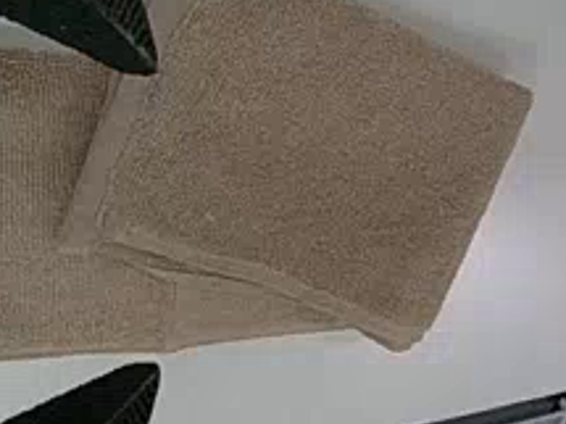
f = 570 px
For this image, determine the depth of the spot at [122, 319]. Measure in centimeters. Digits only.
32.7
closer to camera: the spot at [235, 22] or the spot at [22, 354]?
spot at [235, 22]
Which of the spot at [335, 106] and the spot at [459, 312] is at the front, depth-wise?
spot at [335, 106]
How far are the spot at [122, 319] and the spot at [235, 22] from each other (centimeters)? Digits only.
17.0
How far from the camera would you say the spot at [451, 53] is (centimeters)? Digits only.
28.0
